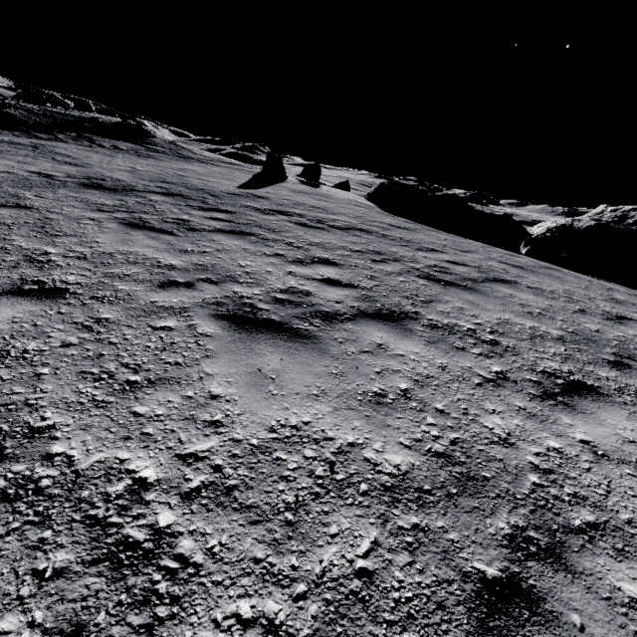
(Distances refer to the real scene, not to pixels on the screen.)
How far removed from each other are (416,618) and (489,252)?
10597mm

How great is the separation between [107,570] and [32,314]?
2.64 meters

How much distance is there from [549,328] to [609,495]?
10.8 feet

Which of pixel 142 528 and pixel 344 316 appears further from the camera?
pixel 344 316

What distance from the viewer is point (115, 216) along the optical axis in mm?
6430

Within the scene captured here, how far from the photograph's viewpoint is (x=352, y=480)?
1.96 m

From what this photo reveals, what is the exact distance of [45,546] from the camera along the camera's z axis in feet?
4.62

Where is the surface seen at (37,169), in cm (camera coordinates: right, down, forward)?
(-835, -442, 946)

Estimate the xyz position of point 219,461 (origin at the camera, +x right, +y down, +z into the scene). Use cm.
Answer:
(-60, 86, 192)

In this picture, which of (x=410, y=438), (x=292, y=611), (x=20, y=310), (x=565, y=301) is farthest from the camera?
(x=565, y=301)

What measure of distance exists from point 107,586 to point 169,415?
0.97m

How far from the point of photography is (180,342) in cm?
295

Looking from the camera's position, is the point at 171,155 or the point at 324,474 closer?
the point at 324,474

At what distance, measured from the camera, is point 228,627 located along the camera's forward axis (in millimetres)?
1271

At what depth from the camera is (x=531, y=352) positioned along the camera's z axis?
404 cm

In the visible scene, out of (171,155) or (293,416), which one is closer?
(293,416)

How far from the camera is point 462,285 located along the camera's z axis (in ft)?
20.3

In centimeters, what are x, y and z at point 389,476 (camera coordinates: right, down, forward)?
(45, 100, 203)

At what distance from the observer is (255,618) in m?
1.31

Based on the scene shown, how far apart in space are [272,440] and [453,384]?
1.88 m

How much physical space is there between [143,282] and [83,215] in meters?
3.52

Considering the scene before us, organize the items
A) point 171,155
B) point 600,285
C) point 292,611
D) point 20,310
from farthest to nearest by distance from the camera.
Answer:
point 171,155 → point 600,285 → point 20,310 → point 292,611

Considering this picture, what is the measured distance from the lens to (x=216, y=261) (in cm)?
506
